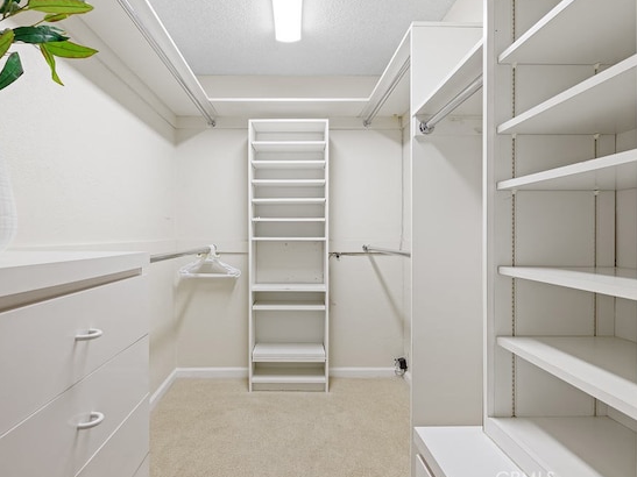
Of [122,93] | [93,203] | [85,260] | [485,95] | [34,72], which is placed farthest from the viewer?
[122,93]

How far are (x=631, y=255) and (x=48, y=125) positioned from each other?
2.03 meters

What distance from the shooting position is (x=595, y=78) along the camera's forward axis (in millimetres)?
762

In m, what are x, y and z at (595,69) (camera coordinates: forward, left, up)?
(1.09, -0.76, 0.47)

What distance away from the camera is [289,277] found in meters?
3.19

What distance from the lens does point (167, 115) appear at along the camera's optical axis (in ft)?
9.45

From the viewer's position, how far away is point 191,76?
2.26 metres

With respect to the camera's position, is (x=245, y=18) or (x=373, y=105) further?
(x=373, y=105)

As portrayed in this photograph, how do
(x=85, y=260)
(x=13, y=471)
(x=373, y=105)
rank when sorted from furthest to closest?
(x=373, y=105)
(x=85, y=260)
(x=13, y=471)

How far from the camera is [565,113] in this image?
3.10 feet

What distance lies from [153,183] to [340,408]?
80.2 inches

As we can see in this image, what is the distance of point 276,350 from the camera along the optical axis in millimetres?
2911

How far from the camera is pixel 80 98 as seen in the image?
1.69 metres

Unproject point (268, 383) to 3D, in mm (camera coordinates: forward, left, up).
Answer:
(2879, 388, -1111)

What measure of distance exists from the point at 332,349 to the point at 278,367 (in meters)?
0.47

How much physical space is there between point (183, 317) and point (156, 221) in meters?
0.92

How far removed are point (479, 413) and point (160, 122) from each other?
275cm

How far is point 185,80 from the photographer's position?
7.50ft

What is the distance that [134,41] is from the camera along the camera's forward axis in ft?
5.91

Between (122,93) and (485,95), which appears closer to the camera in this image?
(485,95)

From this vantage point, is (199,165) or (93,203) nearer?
(93,203)

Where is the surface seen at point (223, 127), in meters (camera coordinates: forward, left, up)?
(3.16, 0.81, 0.94)

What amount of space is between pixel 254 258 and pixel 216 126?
45.8 inches
